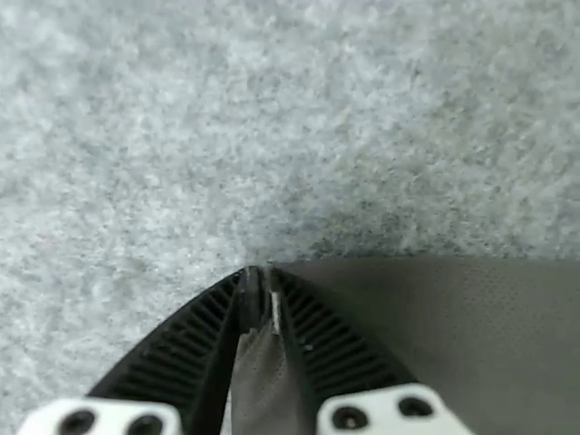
Pixel (310, 293) is how far from the camera (centimetres)? No need to be exact. Write numbers in words.
eleven centimetres
How far does pixel (30, 239) lie from the point of view of this shot (centimetres)? No need to be exact. Write numbers in words.
eleven centimetres
Estimate depth: pixel (118, 385). Answer in centimetres. No need to be exact. Write numbers in words.
eight centimetres
the depth at pixel (319, 267) (centimetres)? No need to be exact. Write numbers in words.
twelve centimetres
Work out how far pixel (310, 293) is from pixel (257, 109). Answer in centimetres. No need to be exact. Write numbers in words.
five centimetres
What is the depth value of pixel (222, 246) (centimetres)? No need to be exact. Write numbers in words.
eleven centimetres
How much distance separates the camera from pixel (296, 76) (centimetres)? No need to be exact. Write numbers in words.
nine centimetres
What depth would a depth sensor at the camera report for pixel (257, 109) (centimetres)? No need to be exact. Write numbers in words.
ten centimetres
